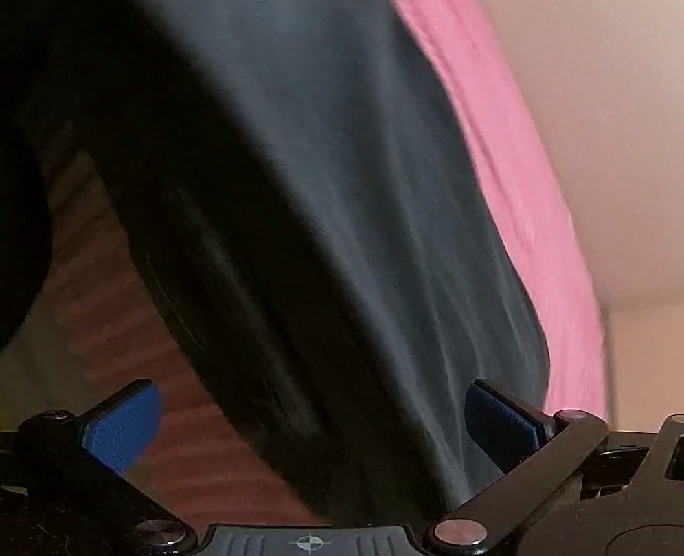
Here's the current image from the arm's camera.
Input: I'm trying to tell which is farther from the camera, the surface at (x=653, y=418) or the surface at (x=673, y=430). Tell me briefly.
Output: I'd go with the surface at (x=653, y=418).
Input: What's the additional depth of the surface at (x=611, y=439) compared with the surface at (x=69, y=523)? Tell me briefly.
Output: Looks like 0.030 metres.
Input: distance the surface at (x=673, y=430) and the surface at (x=566, y=466)
Tell me briefly.
Output: 0.025 metres or so.
Input: Give me the depth of the surface at (x=459, y=516). Tell me briefly.
Output: Around 0.063 metres.
Input: What's the depth of the surface at (x=566, y=466) in this frame? Tell me briefly.
Output: Depth: 0.074 metres.
